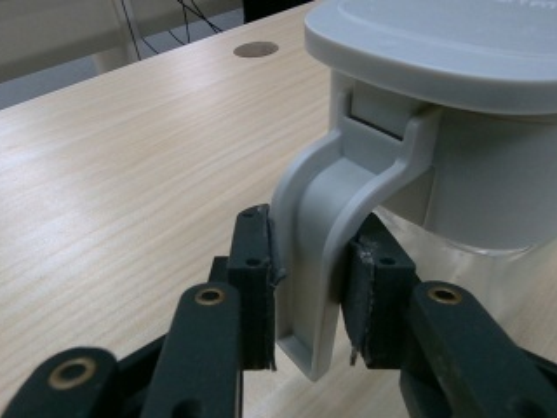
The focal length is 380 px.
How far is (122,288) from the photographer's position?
0.174 m

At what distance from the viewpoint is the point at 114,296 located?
171 mm

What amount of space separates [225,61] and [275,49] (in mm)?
57

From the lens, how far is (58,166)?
256mm

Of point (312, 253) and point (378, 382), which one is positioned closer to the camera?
point (312, 253)

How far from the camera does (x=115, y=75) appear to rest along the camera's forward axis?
0.380 meters

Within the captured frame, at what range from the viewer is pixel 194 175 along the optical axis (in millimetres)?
237

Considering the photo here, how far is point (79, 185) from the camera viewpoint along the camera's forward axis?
23.8 centimetres

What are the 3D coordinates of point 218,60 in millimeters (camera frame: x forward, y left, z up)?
(389, 62, 155)

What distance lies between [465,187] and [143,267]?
0.493 feet

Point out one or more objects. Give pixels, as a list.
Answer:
- grey clasp (319, 253)

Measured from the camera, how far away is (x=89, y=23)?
1.334 m

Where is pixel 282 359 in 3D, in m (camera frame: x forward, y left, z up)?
(0.136, -0.002, -0.054)

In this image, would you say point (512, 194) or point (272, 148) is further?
point (272, 148)

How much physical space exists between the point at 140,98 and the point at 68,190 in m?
0.130

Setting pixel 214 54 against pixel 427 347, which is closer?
pixel 427 347

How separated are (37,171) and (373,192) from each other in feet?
0.834

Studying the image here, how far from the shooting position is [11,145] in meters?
0.284
